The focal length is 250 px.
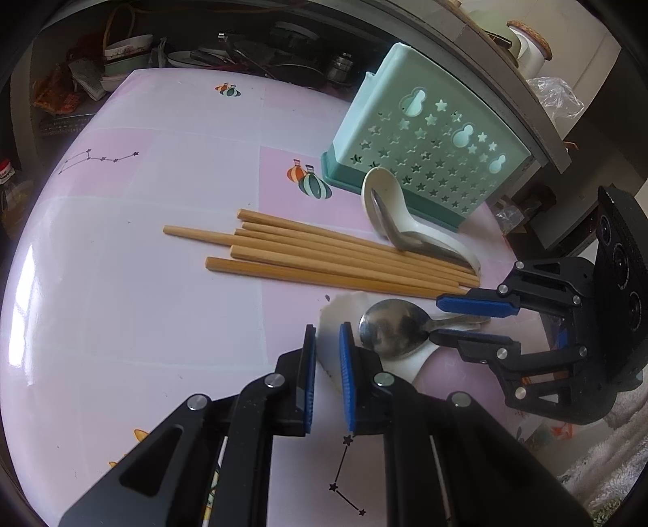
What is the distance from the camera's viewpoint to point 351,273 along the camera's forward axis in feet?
0.539

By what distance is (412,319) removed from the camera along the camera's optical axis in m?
0.150

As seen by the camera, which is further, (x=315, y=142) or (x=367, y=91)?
(x=315, y=142)

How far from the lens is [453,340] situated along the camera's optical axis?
135mm

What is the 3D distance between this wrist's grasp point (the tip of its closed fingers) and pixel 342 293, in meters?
0.038

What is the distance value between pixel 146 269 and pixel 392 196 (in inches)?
7.81

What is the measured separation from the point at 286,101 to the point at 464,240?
0.317 meters

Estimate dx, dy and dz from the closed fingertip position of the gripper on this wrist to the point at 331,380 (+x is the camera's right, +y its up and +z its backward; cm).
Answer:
(0.4, -2.2, 0.8)

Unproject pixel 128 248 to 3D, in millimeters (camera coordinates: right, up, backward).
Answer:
(-112, 14, -109)

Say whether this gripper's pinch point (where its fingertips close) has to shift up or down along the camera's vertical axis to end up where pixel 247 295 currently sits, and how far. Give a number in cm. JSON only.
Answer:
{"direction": "up", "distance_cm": 2.3}

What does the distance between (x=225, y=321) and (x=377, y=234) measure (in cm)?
14.3

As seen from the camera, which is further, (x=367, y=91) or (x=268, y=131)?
(x=268, y=131)

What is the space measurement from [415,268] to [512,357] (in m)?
0.113

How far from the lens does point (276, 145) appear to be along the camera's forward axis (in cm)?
22.3

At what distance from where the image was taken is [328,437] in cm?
10.5

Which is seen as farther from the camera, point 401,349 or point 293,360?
point 401,349

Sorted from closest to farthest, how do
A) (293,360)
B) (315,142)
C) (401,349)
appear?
(293,360)
(401,349)
(315,142)

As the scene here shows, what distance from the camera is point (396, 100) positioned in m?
0.155

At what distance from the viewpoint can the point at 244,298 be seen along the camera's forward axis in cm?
12.9

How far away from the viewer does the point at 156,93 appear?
0.202 m

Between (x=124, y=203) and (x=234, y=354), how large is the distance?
0.123 meters

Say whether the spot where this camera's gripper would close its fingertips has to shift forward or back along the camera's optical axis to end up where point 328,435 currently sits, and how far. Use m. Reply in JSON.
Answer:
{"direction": "back", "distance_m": 0.025}

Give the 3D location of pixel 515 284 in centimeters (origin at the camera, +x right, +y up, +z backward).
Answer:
(11.7, -0.7, -12.0)

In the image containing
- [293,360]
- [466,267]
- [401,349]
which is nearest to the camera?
[293,360]

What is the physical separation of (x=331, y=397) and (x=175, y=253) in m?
0.116

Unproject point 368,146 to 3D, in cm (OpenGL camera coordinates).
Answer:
(3.8, 11.0, -19.5)

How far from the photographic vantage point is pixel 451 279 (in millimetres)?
210
